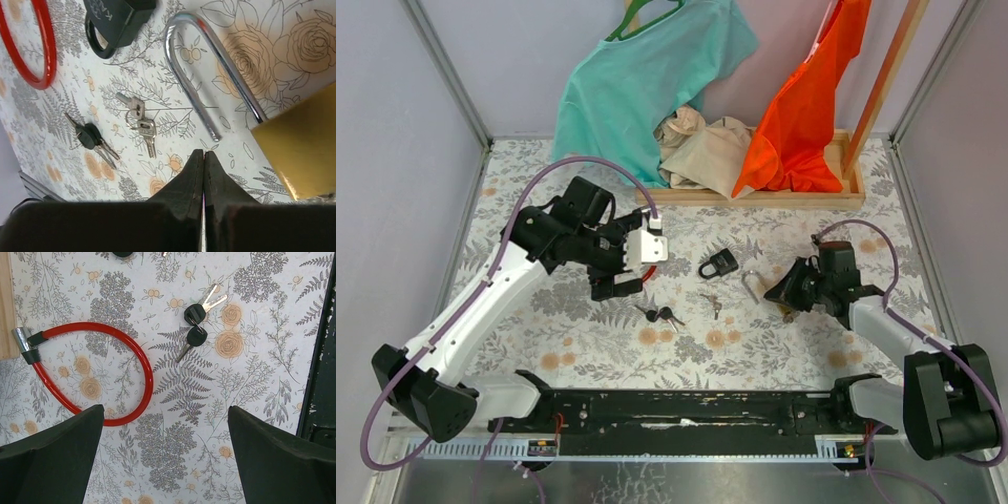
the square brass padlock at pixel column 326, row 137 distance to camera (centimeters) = 12
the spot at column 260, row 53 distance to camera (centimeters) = 14
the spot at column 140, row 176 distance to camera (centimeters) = 30
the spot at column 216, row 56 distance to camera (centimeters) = 16
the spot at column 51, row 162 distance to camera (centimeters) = 53
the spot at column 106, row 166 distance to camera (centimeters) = 35
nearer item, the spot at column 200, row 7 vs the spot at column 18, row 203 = spot at column 200, row 7
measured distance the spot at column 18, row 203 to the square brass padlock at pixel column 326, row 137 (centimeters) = 89
